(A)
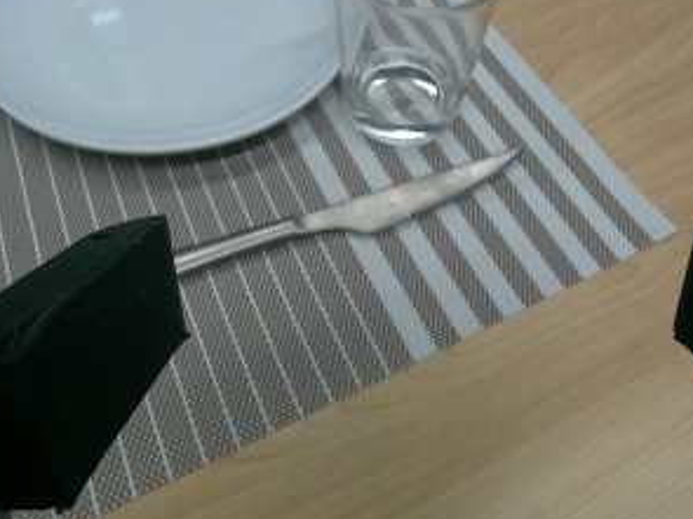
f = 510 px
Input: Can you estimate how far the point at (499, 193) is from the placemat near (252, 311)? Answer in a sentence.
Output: As the crow flies, the placemat near (252, 311) to the point at (499, 193) is 5.2 inches.
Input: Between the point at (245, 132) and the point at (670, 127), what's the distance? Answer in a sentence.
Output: In the real scene, the point at (245, 132) and the point at (670, 127) are separated by 9.4 inches, point to point.
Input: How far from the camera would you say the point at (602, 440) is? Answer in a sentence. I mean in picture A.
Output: Judging by eye, the point at (602, 440) is 7.7 inches from the camera.
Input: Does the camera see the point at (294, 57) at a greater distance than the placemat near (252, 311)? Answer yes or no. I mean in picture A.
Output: Yes
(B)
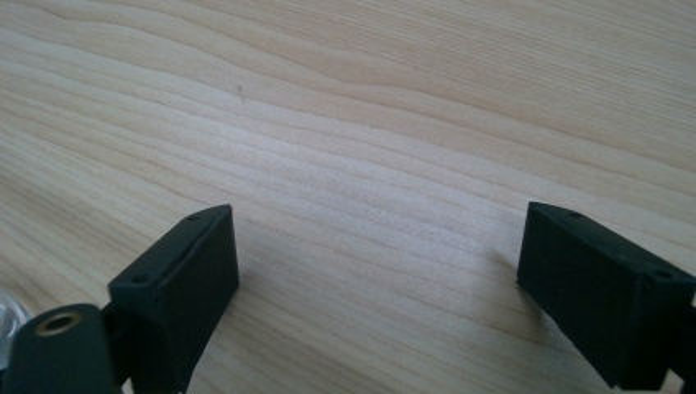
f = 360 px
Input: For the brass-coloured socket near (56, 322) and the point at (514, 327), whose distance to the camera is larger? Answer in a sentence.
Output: Of the brass-coloured socket near (56, 322) and the point at (514, 327), the one sitting further away is the point at (514, 327).
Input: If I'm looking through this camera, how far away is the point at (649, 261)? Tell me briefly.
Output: The point at (649, 261) sits 2.7 inches from the camera.
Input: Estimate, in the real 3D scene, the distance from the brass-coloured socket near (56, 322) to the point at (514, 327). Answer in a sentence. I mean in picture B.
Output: As the crow flies, the brass-coloured socket near (56, 322) to the point at (514, 327) is 5.1 inches.
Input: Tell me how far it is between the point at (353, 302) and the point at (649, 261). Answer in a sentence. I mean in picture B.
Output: As the crow flies, the point at (353, 302) to the point at (649, 261) is 3.5 inches.
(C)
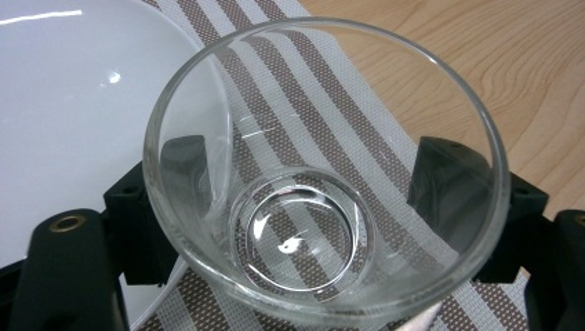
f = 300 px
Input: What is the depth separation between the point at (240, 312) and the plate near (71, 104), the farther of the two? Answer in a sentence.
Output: With the point at (240, 312) set to zero depth, the plate near (71, 104) sits at 1.1 inches.
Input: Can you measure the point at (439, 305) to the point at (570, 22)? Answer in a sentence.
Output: The actual distance between the point at (439, 305) and the point at (570, 22) is close to 9.5 inches.
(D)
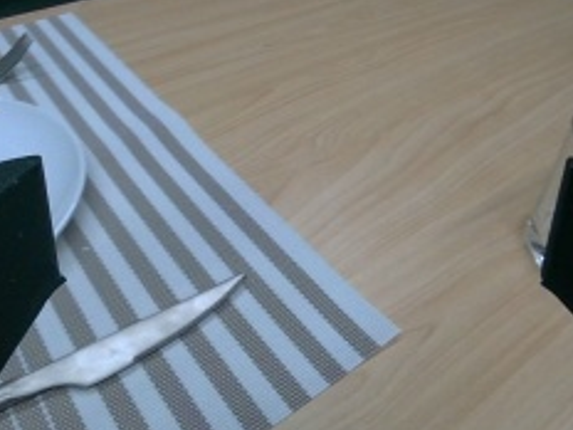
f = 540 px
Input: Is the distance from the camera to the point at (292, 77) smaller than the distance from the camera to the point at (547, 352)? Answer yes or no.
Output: No
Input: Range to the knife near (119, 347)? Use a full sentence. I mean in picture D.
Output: The distance from the camera to the knife near (119, 347) comes out to 10.2 inches.
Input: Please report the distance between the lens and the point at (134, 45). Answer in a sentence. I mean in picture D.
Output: From where the picture was taken, the point at (134, 45) is about 18.9 inches away.
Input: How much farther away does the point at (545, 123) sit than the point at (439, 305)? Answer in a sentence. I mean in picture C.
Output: Seen from the camera, the point at (545, 123) lies further off than the point at (439, 305) by about 2.0 inches.
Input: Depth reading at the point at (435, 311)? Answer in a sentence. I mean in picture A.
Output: The photo places the point at (435, 311) at a depth of 8.7 inches.
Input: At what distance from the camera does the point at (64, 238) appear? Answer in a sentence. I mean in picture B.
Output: Measured from the camera, the point at (64, 238) is 5.7 inches away.
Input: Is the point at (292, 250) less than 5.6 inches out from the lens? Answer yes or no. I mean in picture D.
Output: No
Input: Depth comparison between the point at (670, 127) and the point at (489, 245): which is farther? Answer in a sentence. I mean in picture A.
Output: Of the pair the point at (670, 127) and the point at (489, 245), the one farther out is the point at (670, 127).
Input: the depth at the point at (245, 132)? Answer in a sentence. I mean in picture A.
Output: The estimated depth of the point at (245, 132) from the camera is 9.9 inches.
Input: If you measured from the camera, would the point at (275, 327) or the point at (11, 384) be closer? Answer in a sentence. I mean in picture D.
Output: Of the point at (275, 327) and the point at (11, 384), nearest the camera position is the point at (11, 384).
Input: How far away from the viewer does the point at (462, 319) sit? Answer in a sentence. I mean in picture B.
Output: From the lens, the point at (462, 319) is about 5.0 inches away.
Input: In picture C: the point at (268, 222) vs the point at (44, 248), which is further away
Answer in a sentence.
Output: Comparing the point at (268, 222) with the point at (44, 248), the object at greater depth is the point at (268, 222).
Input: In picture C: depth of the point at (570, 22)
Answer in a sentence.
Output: The photo places the point at (570, 22) at a depth of 8.8 inches.
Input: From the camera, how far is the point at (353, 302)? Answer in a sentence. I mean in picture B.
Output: The point at (353, 302) appears at a camera distance of 5.2 inches.
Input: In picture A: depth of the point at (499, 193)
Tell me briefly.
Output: The point at (499, 193) sits 9.9 inches from the camera.
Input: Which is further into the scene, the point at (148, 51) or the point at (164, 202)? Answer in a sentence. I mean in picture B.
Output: Of the point at (148, 51) and the point at (164, 202), the more remote from the camera is the point at (148, 51).
